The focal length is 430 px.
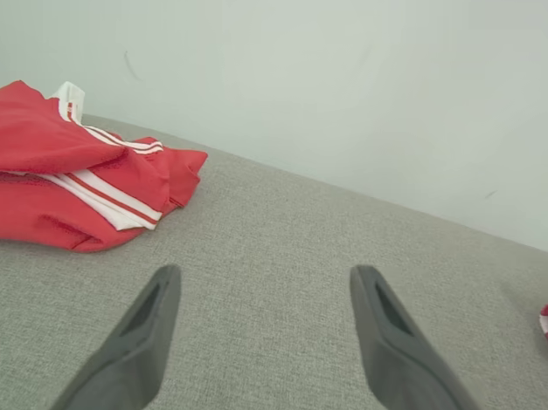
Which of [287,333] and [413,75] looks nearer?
[287,333]

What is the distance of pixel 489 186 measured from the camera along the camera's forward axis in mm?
646

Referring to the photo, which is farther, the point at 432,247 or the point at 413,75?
the point at 413,75

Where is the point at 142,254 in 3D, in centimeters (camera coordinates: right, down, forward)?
(-8.9, 3.4, 28.4)

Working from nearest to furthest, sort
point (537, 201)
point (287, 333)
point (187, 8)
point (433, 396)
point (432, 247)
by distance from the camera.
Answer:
1. point (433, 396)
2. point (287, 333)
3. point (432, 247)
4. point (187, 8)
5. point (537, 201)

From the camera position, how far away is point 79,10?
0.571m

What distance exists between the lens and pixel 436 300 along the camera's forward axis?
326 millimetres

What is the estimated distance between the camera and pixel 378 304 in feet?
0.283

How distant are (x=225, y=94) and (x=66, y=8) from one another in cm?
23.7

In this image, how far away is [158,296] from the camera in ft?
0.304

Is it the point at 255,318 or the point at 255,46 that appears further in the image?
the point at 255,46

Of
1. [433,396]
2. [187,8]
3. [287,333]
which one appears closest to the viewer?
[433,396]

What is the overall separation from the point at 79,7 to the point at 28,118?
1.151ft

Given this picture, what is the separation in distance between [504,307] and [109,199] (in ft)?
1.044

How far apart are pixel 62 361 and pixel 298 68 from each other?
481mm

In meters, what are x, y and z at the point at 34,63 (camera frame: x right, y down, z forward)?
(-0.343, -0.204, 0.608)

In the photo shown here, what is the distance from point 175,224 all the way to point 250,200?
0.279 feet

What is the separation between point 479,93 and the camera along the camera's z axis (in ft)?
1.922

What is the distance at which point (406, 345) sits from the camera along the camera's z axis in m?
0.075

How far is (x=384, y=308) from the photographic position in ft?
0.285

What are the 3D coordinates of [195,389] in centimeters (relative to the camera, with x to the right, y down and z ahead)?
(-4.1, 9.6, 21.3)

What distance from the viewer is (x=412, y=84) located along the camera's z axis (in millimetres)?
585
